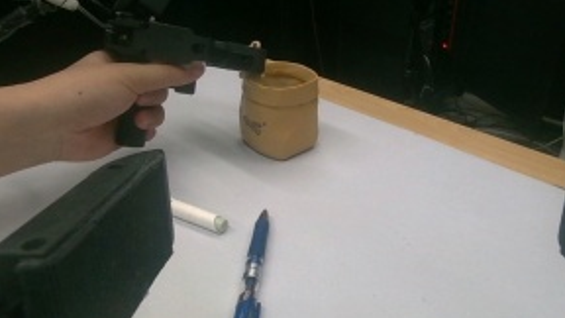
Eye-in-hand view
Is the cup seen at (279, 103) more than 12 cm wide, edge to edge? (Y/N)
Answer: N
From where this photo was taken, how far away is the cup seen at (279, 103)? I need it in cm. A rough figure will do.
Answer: 40
